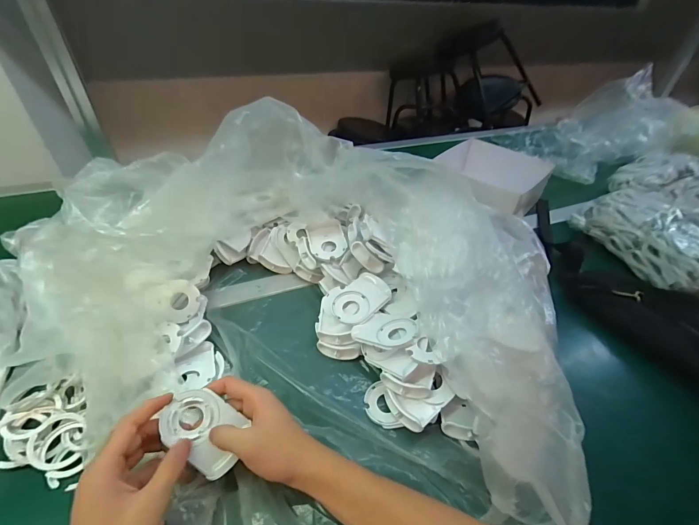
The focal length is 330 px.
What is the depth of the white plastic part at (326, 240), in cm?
53.0
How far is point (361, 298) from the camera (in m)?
0.46
